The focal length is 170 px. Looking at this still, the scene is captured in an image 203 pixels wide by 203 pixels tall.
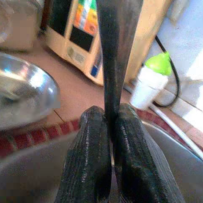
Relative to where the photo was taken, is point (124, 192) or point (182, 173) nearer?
point (124, 192)

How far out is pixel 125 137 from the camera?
0.07m

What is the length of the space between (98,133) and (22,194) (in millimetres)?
181

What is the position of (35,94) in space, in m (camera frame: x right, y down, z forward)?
(-0.098, -0.010, 0.244)

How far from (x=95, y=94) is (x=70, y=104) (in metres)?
0.07

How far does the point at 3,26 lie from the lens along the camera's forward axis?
30.9cm

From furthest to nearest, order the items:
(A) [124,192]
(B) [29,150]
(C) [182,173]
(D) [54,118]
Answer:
(C) [182,173] → (D) [54,118] → (B) [29,150] → (A) [124,192]

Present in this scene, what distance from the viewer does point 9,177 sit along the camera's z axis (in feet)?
0.55

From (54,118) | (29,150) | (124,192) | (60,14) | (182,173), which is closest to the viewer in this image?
(124,192)

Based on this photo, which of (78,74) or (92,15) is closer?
(92,15)

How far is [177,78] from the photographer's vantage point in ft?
1.19

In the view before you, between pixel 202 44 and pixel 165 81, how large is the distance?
4.70 inches

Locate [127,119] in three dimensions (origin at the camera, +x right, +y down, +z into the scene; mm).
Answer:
(11, 8, 77)

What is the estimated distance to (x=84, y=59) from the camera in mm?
330

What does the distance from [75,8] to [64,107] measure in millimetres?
205

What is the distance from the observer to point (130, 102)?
13.65 inches

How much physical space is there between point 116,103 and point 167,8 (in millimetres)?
359

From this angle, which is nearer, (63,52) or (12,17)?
(12,17)

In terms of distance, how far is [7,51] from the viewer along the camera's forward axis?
34.3 cm

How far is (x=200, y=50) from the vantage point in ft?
1.13

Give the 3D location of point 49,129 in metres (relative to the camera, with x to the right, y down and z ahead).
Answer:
(-0.066, 0.035, 0.210)

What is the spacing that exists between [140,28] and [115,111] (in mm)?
271

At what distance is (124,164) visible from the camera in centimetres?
6.2
